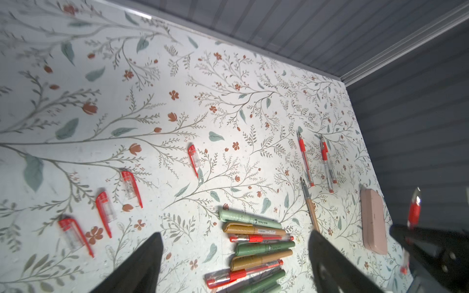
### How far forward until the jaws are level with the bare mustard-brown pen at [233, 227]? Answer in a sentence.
Depth-wise, along the approach, the bare mustard-brown pen at [233, 227] lies in front of the fingers by 12.0 cm.

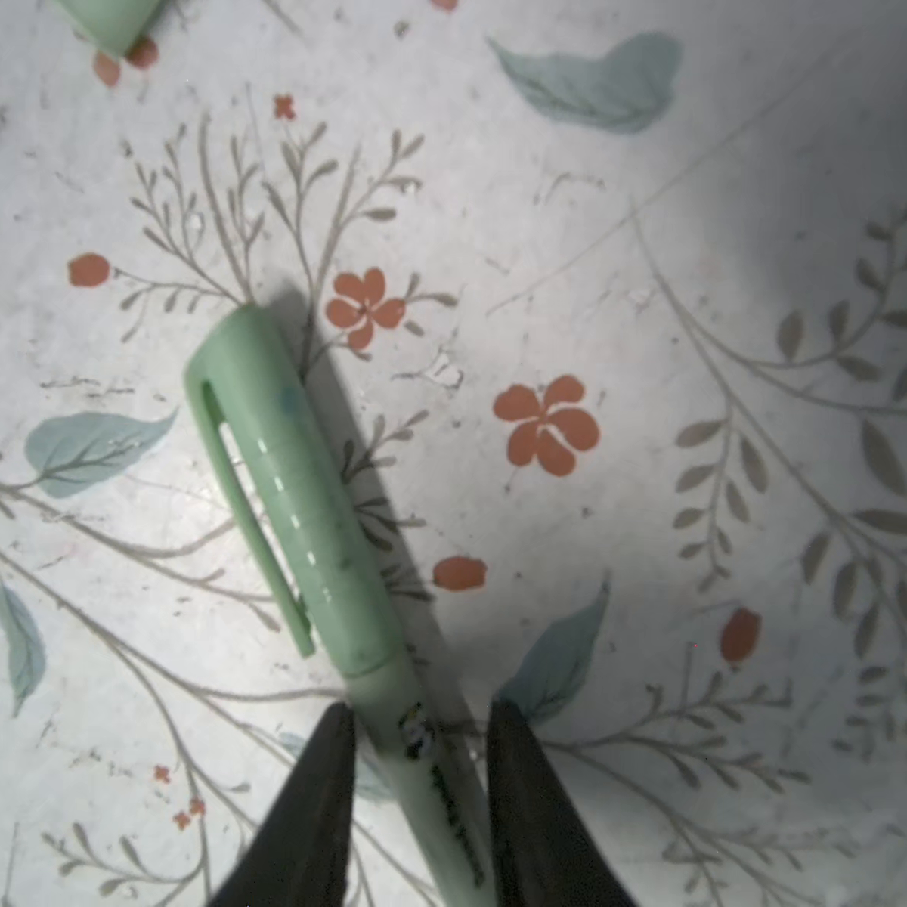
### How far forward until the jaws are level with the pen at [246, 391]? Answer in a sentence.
Depth-wise, along the approach, the pen at [246, 391] lies in front of the fingers by 1.2 cm.

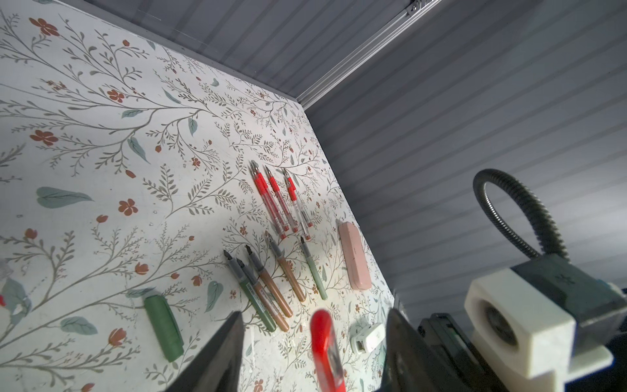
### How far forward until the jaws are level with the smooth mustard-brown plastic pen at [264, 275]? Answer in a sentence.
Depth-wise, along the approach, the smooth mustard-brown plastic pen at [264, 275] lies in front of the fingers by 17.5 cm.

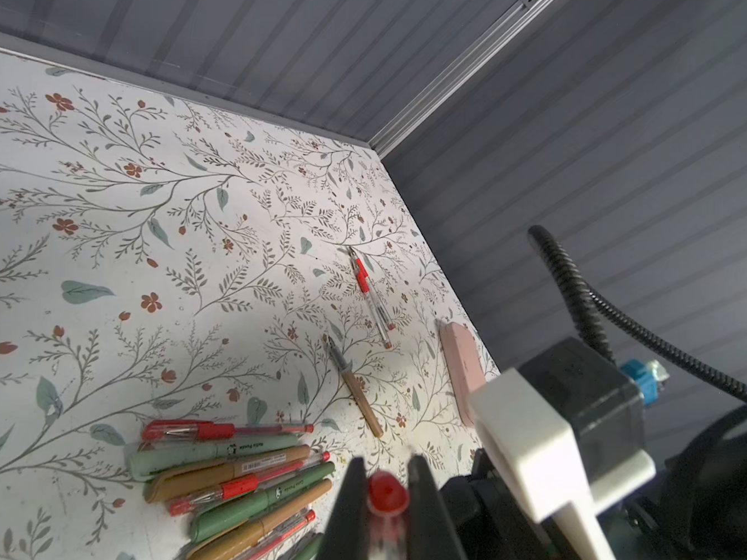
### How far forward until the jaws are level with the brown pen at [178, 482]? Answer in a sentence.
Depth-wise, along the approach, the brown pen at [178, 482] lies in front of the fingers by 10.2 cm.

